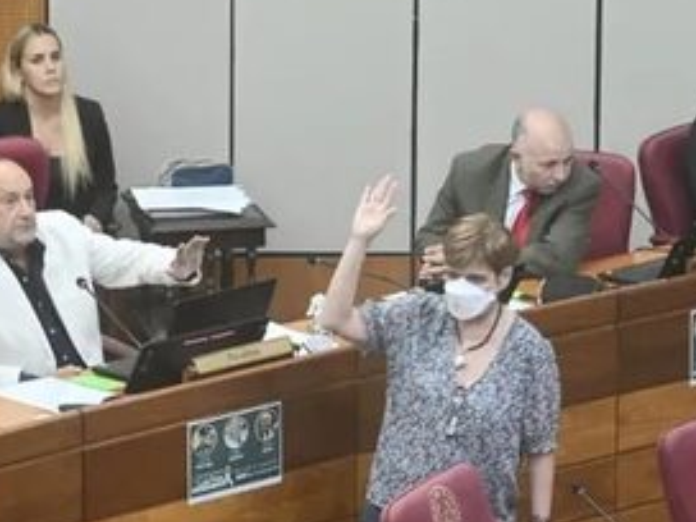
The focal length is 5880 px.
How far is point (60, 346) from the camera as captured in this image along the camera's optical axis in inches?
613

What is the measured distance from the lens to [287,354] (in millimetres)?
15337

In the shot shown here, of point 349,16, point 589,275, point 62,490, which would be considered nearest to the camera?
point 62,490

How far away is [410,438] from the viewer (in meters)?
14.4

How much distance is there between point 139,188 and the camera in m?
19.7

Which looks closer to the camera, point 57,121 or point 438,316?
point 438,316

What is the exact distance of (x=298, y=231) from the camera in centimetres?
2029

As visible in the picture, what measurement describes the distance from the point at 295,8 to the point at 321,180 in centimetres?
61

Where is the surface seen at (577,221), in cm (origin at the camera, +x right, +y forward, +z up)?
(66, 1704, 12)

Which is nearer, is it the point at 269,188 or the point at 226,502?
the point at 226,502

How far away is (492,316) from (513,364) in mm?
156

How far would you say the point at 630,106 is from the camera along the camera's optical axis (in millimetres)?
20219

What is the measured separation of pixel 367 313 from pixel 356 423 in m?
1.17

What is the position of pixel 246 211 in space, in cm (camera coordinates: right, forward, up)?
(-33, 1933, 16)

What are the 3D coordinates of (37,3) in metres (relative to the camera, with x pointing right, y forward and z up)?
(-1.05, 19.84, 0.86)

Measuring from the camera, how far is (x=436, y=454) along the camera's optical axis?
47.2ft

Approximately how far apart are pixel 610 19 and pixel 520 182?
3.04 meters

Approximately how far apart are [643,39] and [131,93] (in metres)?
1.76

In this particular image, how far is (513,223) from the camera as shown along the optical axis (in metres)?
17.3

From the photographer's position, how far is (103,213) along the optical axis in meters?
18.9

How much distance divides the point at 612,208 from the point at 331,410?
2984 mm

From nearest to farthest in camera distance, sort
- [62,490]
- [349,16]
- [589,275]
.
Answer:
1. [62,490]
2. [589,275]
3. [349,16]

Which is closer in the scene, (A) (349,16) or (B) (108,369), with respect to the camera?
(B) (108,369)
